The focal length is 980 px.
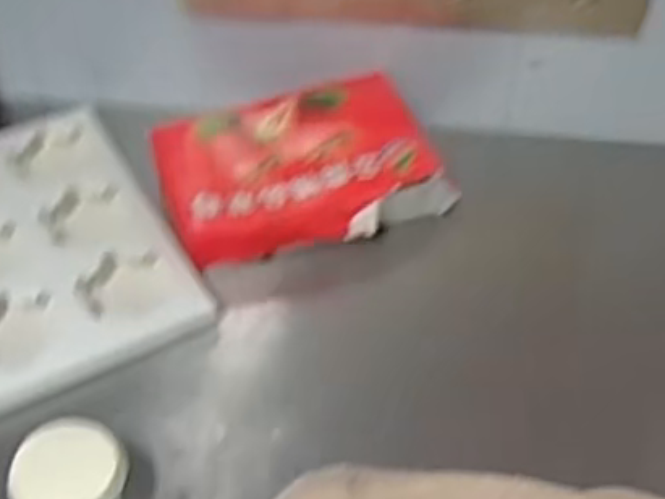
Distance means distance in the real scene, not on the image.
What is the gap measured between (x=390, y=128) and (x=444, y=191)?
2.53 inches

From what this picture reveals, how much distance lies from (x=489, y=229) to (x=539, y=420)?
0.192 metres

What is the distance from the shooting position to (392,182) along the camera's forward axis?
71.2 centimetres

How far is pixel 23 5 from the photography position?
2.526 ft

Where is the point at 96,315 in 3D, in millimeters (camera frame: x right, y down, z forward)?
(-161, 45, 658)

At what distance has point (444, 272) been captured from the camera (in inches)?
34.59

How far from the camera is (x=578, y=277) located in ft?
2.890

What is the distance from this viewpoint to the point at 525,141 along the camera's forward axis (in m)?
0.822

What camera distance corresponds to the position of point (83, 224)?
0.716 meters

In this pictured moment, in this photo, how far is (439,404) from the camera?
2.973 ft

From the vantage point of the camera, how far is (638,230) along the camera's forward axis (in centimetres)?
85.6

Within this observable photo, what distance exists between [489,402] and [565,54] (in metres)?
0.322

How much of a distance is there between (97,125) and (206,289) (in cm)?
18.5

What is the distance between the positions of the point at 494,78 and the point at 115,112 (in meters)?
0.297

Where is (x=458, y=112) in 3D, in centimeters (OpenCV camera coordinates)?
(9.9, -10.6, 80.4)

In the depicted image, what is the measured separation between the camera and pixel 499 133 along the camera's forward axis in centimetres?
81.5

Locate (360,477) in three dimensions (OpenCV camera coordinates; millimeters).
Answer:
(13, 107, 452)
